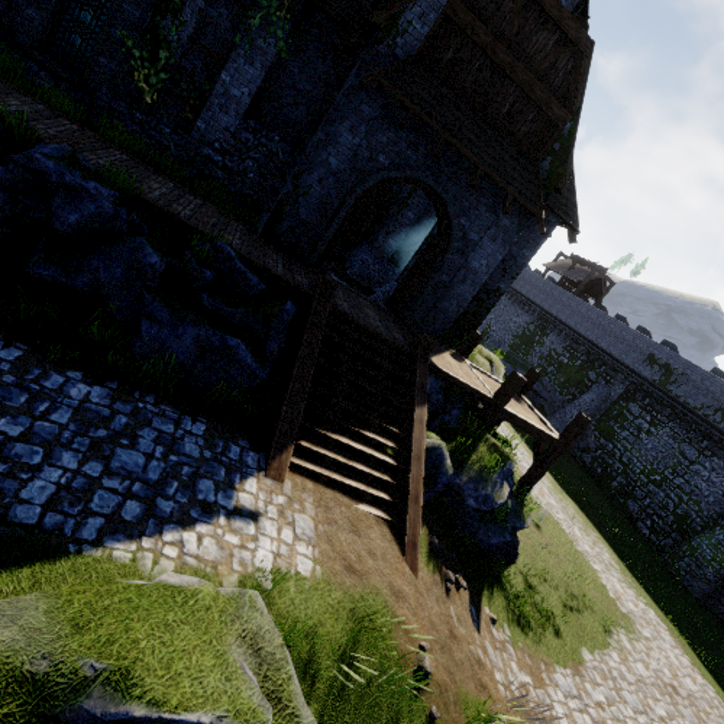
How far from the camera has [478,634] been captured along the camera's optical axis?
996 centimetres

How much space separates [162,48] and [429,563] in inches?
571

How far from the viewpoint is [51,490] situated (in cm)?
543

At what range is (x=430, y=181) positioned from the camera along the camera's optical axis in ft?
40.2

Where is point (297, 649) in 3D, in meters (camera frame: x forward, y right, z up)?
(5.77, -0.76, -3.46)

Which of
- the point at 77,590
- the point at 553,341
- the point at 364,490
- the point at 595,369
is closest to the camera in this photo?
the point at 77,590

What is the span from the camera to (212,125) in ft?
44.3

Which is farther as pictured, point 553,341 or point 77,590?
point 553,341

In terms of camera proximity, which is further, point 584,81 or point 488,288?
point 488,288

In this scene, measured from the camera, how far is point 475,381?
44.5 ft

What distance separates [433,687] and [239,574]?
383 centimetres

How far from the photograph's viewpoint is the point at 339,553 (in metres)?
7.55

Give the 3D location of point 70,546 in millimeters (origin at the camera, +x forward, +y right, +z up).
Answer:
(5042, -3021, -1908)

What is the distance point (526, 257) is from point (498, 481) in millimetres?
9451

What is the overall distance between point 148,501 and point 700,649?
68.9 feet

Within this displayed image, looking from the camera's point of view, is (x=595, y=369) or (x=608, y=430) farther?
(x=595, y=369)

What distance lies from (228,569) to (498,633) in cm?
820

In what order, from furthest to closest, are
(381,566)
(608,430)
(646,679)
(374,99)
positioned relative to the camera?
(608,430)
(646,679)
(374,99)
(381,566)

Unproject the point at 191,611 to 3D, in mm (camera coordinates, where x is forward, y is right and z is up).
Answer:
(4801, -1683, -2480)

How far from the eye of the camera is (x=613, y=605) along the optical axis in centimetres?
1643

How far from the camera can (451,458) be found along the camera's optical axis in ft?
36.9

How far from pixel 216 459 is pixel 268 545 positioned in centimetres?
162

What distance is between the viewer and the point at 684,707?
44.5 ft
